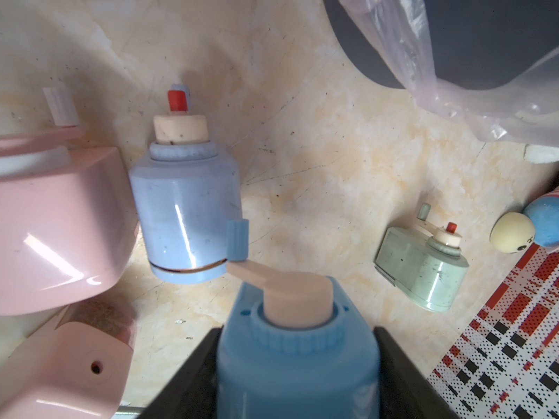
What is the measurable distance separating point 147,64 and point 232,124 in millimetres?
65

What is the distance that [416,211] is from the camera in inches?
12.31

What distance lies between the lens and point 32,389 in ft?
0.478

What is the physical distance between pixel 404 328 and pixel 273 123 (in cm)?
40.8

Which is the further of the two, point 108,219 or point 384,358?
point 108,219

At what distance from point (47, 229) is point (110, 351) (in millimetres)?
117

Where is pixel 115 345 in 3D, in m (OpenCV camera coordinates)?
(-0.124, 0.097, 0.190)

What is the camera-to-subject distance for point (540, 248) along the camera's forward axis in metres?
0.524

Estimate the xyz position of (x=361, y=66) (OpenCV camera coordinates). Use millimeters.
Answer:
(76, -123, 210)

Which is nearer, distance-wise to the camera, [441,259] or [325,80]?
[325,80]

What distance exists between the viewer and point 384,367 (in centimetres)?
7.8

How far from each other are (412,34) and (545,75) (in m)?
0.062

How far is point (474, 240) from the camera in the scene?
39.0cm

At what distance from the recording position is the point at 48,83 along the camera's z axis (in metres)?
0.154

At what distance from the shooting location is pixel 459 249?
24.3cm

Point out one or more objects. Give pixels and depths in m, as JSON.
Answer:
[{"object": "pale blue sharpener", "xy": [185, 213], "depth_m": 0.119}]

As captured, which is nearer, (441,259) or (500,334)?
(441,259)

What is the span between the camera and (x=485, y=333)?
1.758 ft
